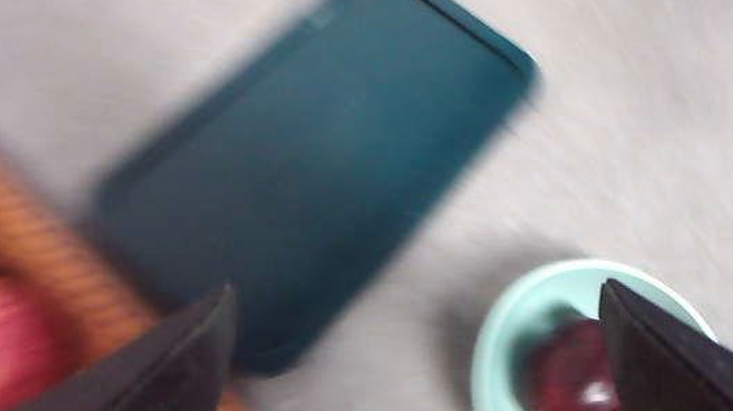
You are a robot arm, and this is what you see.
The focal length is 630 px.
[request] In the camera image, with column numbers increasing rightward, does the red apple seen at (570,389) have a larger or smaller column number than the gripper?
[reply] larger
[request] Taking leftward in the camera view as positive, is the sideways position of the red apple seen at (570,389) minus that of the gripper positive or negative?
[reply] negative
